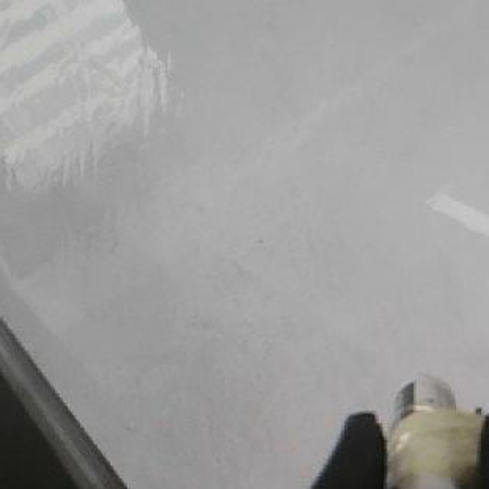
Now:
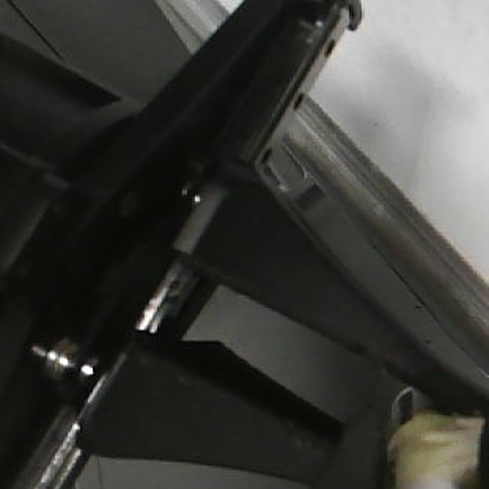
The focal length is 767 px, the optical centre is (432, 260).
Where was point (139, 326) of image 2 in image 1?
out of view
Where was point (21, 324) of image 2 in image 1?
out of view
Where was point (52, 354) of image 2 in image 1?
out of view
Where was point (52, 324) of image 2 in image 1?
out of view
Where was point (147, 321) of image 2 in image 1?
out of view
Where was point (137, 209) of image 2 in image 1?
out of view
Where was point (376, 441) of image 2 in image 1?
on the gripper
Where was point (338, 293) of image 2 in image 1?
out of view
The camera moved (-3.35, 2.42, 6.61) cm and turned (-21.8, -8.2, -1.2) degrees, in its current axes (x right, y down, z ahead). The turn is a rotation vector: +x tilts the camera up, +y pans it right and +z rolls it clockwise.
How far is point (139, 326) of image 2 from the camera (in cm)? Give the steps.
In image 1: out of view, so can't triangulate
Depth by eye ≈ 15.0 cm
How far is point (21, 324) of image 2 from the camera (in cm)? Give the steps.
In image 1: out of view, so can't triangulate
Depth by eye ≈ 14.2 cm
